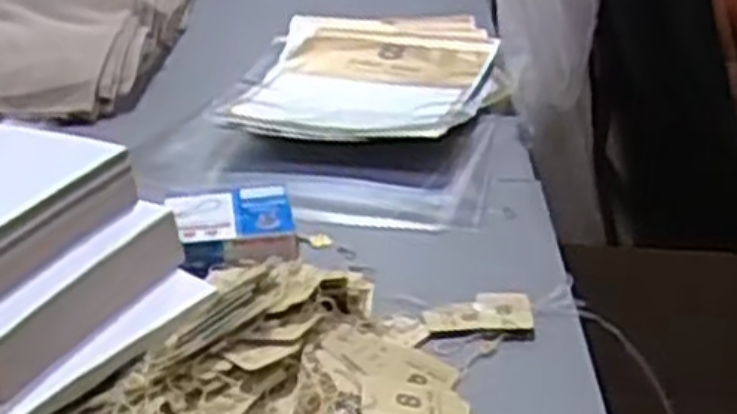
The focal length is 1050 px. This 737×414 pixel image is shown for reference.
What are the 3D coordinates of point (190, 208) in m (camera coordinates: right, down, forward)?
(-0.151, 0.001, 0.888)

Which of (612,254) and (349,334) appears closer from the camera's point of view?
(349,334)

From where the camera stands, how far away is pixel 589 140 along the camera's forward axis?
1.119 metres

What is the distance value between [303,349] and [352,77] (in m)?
0.599

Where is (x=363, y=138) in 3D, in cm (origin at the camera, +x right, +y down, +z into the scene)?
(-0.5, -6.8, 105.0)

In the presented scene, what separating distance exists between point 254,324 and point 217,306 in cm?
2.8

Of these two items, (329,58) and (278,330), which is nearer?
(278,330)

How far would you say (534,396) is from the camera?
27.27 inches

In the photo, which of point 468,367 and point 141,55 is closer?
point 468,367

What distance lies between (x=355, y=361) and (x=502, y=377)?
0.340 feet

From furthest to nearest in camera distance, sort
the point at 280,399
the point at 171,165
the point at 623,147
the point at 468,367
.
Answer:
the point at 623,147, the point at 171,165, the point at 468,367, the point at 280,399

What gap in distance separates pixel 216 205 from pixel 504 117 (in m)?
0.378

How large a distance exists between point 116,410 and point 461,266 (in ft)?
1.228

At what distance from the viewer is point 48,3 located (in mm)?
1263

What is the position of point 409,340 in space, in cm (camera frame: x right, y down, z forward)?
(2.9, 9.5, 74.0)

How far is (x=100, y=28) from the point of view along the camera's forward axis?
1237 mm

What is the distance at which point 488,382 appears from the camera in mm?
708

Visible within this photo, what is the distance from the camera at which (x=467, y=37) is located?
130.2 centimetres

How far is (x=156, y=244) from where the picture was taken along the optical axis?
0.736 metres

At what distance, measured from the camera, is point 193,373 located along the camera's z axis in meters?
0.665

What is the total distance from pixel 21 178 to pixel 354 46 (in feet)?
1.928

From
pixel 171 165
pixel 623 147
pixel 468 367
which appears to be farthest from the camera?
pixel 623 147

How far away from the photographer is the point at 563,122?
1116mm
